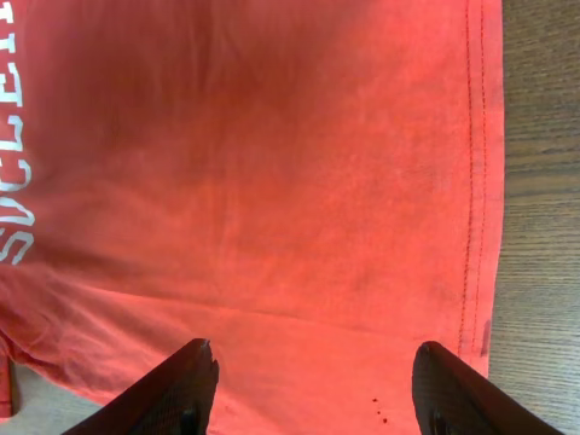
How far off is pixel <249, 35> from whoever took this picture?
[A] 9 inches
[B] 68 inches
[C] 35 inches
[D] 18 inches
[A]
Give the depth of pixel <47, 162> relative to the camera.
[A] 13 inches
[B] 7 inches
[A]
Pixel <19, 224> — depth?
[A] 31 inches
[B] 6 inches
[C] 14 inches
[C]
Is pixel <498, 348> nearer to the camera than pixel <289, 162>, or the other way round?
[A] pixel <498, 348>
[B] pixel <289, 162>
[A]
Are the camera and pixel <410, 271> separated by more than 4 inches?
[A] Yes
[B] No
[A]
